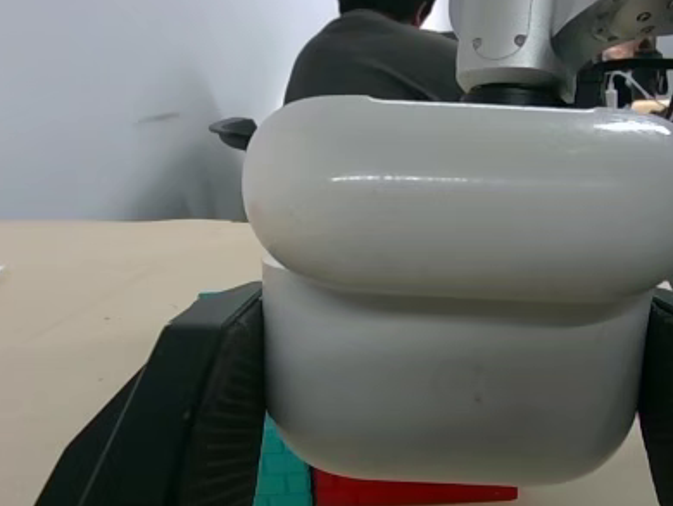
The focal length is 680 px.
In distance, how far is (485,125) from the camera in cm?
7.9

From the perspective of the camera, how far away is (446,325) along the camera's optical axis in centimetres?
8.0

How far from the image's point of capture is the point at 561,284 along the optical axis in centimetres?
7.4

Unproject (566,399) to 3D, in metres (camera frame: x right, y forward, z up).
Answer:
(0.028, 0.080, -0.018)

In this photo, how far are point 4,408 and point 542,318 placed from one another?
0.356 meters

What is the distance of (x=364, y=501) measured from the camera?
0.807 feet

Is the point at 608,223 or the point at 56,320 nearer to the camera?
the point at 608,223

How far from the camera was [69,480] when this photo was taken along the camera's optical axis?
0.065 metres

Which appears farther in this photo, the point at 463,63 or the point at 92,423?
the point at 463,63

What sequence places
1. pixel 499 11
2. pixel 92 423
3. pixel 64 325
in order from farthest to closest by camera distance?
pixel 64 325 > pixel 499 11 > pixel 92 423

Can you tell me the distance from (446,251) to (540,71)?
0.230 metres

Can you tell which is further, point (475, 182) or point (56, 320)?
point (56, 320)

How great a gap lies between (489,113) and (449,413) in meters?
0.037

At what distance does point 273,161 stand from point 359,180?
0.42 inches

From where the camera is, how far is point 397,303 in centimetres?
8.1

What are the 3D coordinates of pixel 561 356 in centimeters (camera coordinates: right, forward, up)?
(2.7, 7.9, -1.3)

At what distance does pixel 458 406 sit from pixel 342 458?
1.7cm

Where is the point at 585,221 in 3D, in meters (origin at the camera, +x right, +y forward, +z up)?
(0.027, 0.072, 0.003)

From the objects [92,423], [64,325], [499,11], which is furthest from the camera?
[64,325]

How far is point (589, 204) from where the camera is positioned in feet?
0.236

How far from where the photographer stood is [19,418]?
13.82 inches

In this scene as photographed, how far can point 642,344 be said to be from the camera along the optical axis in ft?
0.271

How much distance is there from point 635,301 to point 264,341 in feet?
0.155
